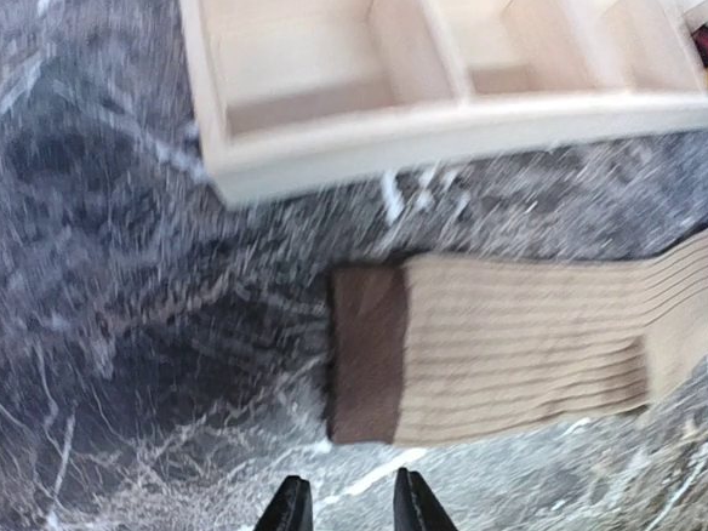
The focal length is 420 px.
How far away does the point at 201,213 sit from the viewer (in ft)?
0.509

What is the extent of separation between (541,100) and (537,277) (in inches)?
3.33

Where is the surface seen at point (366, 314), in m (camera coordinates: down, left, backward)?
(0.019, -0.005, -0.164)

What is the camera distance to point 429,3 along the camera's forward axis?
0.392 ft

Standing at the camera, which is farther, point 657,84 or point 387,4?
point 657,84

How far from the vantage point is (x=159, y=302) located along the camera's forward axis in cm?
15.0

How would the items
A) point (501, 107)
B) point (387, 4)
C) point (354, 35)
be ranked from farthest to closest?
point (354, 35), point (387, 4), point (501, 107)

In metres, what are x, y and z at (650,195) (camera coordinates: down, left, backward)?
(-0.040, -0.171, -0.196)

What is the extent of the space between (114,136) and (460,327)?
0.550 ft

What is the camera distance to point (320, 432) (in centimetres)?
15.8

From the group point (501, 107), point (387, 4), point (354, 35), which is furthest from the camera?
point (354, 35)

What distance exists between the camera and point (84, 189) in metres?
0.147

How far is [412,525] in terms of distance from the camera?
0.071m

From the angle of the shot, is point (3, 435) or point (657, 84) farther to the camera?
point (657, 84)

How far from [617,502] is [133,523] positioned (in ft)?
0.843

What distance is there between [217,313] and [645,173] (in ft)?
0.774

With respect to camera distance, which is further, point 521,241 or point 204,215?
point 521,241

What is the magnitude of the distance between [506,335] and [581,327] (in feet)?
0.145

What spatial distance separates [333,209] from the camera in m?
0.164

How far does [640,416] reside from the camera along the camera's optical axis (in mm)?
187

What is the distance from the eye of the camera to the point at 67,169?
0.146 meters

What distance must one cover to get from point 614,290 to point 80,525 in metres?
0.284

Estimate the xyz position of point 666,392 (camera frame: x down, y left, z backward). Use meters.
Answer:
(0.074, -0.186, -0.191)
